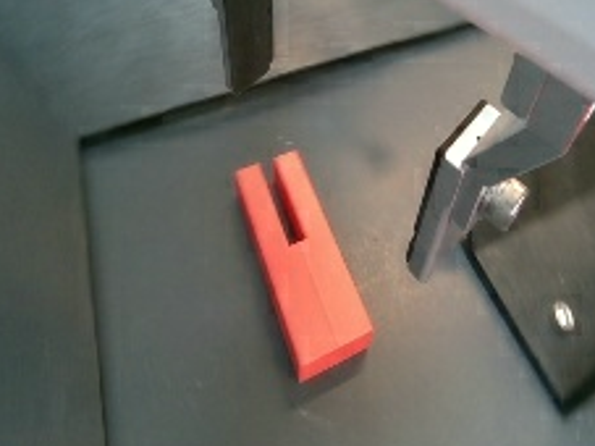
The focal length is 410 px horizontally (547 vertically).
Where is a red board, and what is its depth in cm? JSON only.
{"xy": [323, 321], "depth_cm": 20.3}
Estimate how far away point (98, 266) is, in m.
0.228
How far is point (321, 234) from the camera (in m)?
0.227
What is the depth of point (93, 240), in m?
0.236
